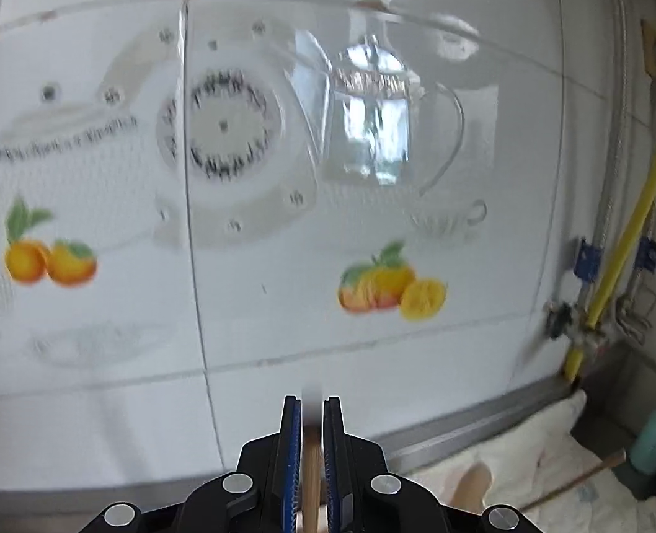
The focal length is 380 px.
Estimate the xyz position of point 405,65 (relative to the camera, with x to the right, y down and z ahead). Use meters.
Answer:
(0.053, -0.140, 0.235)

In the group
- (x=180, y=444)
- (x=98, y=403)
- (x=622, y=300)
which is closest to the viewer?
(x=98, y=403)

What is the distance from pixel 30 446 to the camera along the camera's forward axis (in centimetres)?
21.2

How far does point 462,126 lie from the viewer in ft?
0.87

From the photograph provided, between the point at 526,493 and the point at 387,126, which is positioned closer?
the point at 387,126

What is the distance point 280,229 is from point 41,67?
187 mm

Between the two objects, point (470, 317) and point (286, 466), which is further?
point (470, 317)

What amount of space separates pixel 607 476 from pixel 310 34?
0.61m

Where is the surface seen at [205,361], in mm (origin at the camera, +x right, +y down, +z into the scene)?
(-85, 65, 250)

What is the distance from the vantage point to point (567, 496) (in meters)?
0.35

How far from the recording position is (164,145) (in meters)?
0.20

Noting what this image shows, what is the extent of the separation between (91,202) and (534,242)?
368mm

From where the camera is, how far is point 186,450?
26.7 centimetres

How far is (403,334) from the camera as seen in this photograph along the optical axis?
308 millimetres

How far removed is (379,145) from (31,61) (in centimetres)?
23.0

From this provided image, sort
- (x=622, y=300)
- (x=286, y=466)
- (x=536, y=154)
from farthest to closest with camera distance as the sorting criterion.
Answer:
(x=622, y=300), (x=536, y=154), (x=286, y=466)

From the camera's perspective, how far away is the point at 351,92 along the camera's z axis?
0.23 m

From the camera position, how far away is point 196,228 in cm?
22.0

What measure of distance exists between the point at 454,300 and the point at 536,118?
7.29 inches

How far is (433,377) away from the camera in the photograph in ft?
1.12

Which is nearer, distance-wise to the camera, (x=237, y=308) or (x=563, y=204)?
(x=237, y=308)

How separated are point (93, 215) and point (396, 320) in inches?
9.14

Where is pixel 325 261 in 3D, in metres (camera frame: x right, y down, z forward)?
(-0.002, -0.003, 0.260)
